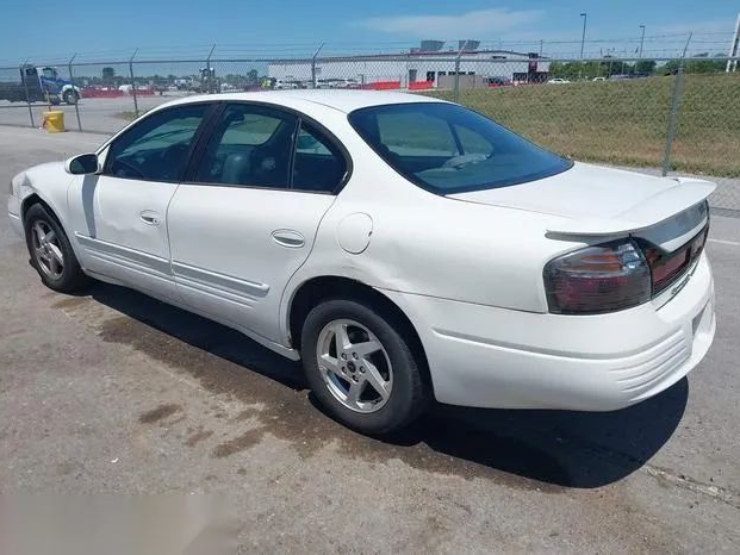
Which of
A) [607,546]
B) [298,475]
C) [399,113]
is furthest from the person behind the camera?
[399,113]

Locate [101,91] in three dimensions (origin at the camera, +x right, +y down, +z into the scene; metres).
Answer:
(-16.88, -11.74, 40.83)

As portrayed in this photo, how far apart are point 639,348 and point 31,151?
47.5ft

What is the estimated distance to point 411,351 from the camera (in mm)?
2859

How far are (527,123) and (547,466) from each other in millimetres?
16366

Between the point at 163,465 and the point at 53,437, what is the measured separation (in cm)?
66

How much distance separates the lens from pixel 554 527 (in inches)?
99.5

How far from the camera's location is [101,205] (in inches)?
168

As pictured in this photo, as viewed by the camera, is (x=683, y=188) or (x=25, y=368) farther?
(x=25, y=368)

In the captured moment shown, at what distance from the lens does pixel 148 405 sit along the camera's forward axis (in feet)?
11.3

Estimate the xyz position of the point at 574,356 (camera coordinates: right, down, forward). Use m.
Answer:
(0.77, 0.30, 2.43)

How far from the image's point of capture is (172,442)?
10.2ft

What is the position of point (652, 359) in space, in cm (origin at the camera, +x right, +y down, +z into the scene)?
(110, 32, 252)

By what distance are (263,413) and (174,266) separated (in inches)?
42.4

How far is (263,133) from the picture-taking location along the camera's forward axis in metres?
3.66

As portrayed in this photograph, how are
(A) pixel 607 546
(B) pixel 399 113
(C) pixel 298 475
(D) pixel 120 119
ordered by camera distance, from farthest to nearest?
(D) pixel 120 119, (B) pixel 399 113, (C) pixel 298 475, (A) pixel 607 546

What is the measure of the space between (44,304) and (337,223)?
313cm

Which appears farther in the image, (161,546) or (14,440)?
(14,440)

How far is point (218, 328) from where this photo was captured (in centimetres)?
447

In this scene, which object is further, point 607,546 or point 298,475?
point 298,475

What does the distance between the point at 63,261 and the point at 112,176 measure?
3.53 ft

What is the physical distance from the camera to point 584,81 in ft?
61.5

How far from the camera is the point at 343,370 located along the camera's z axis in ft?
10.3
